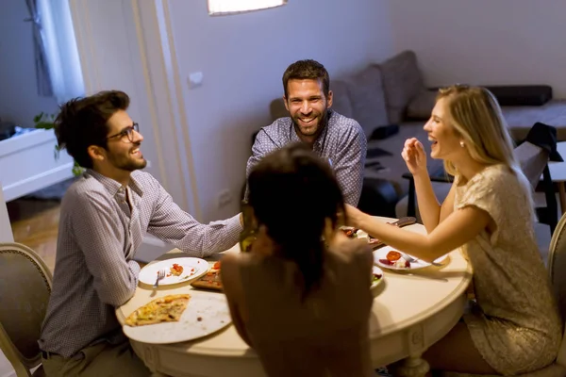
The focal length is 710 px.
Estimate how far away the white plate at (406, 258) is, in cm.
225.8
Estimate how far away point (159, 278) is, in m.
2.367
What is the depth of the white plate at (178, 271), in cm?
241.6
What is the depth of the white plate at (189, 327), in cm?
202.0
